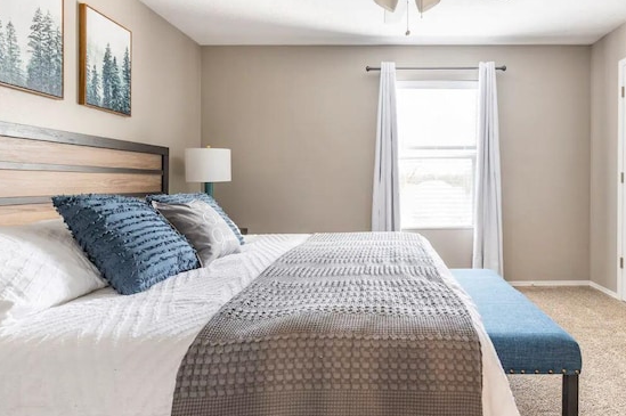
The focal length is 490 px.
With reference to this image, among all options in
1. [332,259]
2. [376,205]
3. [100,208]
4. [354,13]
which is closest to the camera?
[100,208]

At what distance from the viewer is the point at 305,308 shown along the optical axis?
1.46 meters

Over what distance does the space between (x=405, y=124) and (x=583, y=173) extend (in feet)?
6.01

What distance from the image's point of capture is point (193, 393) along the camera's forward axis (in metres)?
1.18

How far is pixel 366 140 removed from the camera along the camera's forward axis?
481cm

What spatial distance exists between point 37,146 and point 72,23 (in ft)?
2.91

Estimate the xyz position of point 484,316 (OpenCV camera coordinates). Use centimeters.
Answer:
(66, 42, 185)

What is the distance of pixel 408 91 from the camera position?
482cm

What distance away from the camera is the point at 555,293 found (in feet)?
14.6

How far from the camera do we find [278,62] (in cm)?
483

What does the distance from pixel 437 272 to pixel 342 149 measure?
3.01m

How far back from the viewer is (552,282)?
4.79 metres

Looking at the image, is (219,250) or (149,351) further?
(219,250)

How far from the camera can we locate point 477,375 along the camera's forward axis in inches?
46.3

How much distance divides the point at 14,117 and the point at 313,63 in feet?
9.67

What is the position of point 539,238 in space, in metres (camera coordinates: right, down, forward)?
(2.27, 0.31, 4.77)

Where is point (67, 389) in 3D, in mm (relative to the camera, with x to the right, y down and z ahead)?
(-592, 438, 1198)

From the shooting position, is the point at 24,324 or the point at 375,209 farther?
the point at 375,209

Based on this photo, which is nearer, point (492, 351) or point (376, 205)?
point (492, 351)

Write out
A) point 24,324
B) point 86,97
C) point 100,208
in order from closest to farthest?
point 24,324
point 100,208
point 86,97

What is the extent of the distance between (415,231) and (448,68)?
164cm

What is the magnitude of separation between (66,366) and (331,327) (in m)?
0.66

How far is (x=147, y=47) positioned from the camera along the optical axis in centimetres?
387
